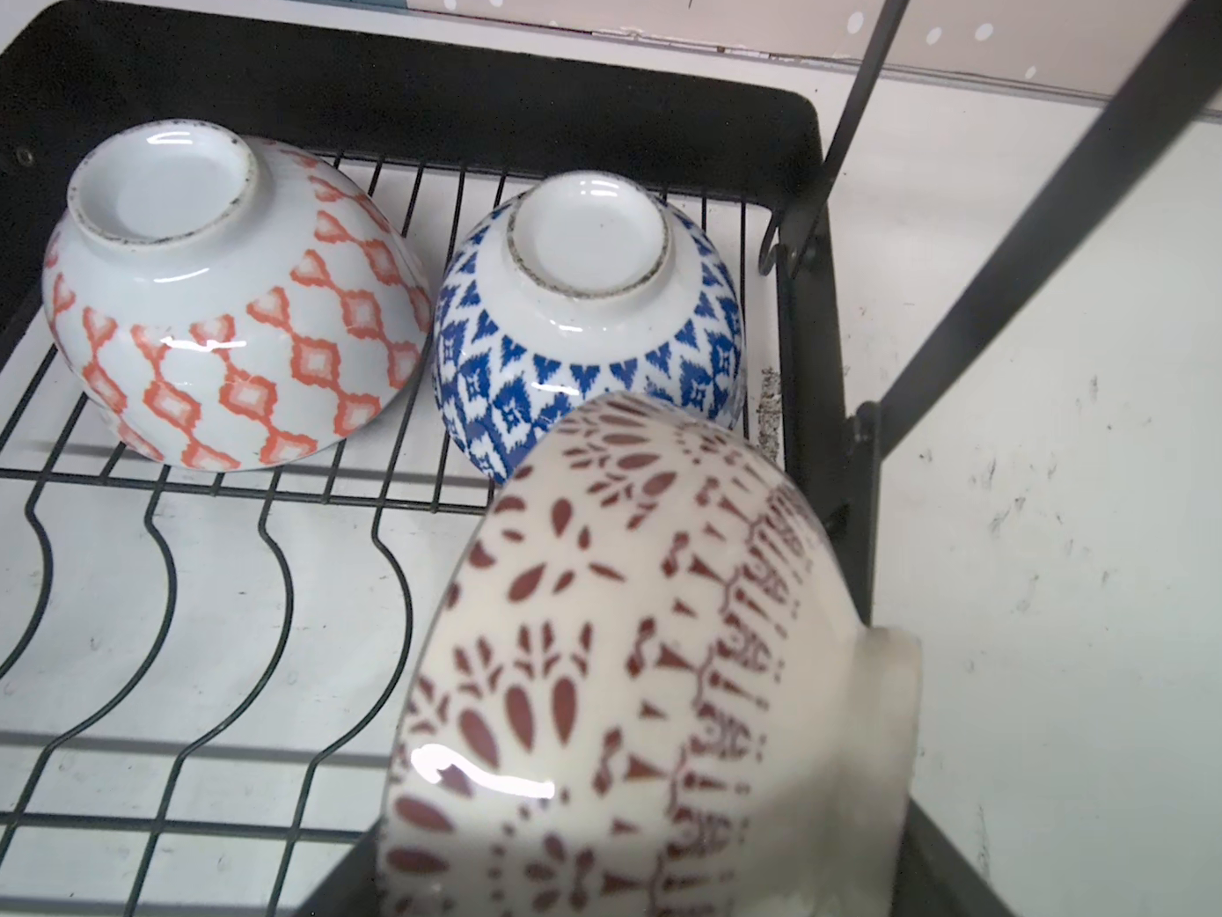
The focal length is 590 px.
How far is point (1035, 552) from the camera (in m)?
0.236
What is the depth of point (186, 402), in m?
0.172
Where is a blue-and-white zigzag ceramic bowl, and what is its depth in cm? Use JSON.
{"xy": [589, 301], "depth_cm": 16.4}
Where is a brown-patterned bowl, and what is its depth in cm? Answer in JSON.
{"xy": [653, 756], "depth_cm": 7.1}
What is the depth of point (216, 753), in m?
0.168
